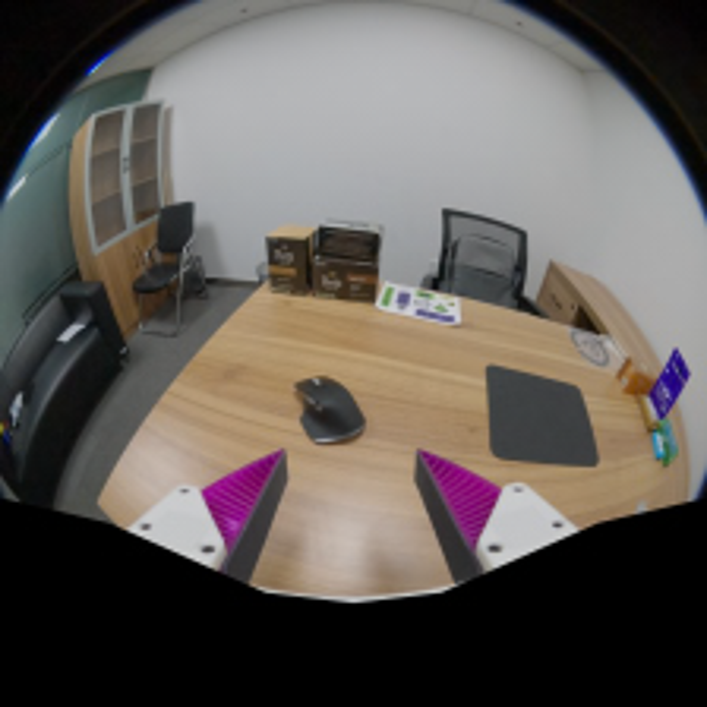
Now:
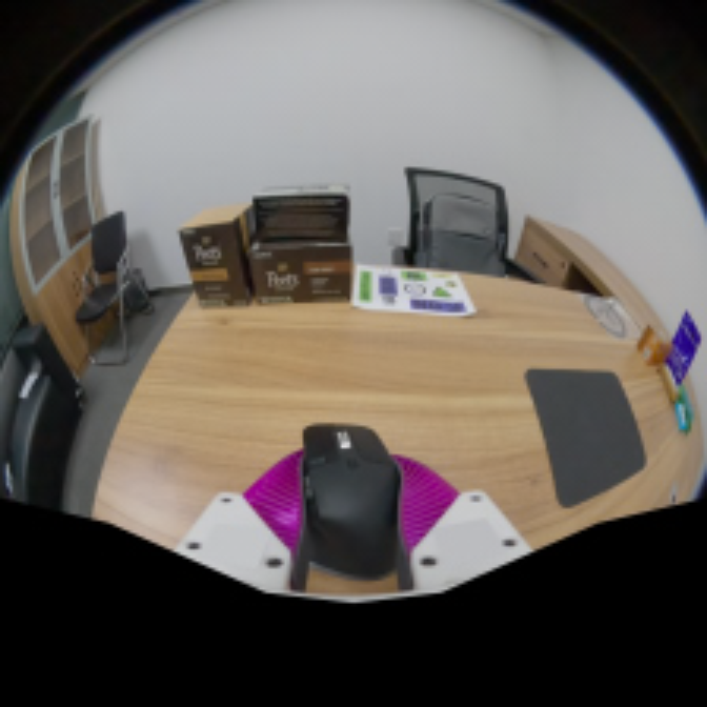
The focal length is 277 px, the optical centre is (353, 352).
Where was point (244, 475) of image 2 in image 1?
[286, 384]
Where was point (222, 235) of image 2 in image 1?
[296, 246]
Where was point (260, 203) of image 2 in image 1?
[323, 230]
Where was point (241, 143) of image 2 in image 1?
[308, 163]
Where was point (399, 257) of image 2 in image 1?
[427, 282]
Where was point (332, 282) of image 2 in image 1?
[363, 289]
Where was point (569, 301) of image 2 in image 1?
[555, 330]
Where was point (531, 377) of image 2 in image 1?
[490, 369]
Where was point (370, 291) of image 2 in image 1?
[390, 300]
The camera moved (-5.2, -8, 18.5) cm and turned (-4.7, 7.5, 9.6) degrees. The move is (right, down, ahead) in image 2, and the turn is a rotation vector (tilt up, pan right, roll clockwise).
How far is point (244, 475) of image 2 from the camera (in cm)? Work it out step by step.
In image 1: (286, 384)
Lens distortion: too large to triangulate
Estimated depth ~ 23.1 cm
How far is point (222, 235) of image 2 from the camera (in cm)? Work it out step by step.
In image 1: (296, 246)
Lens distortion: too large to triangulate
Estimated depth ~ 32.3 cm
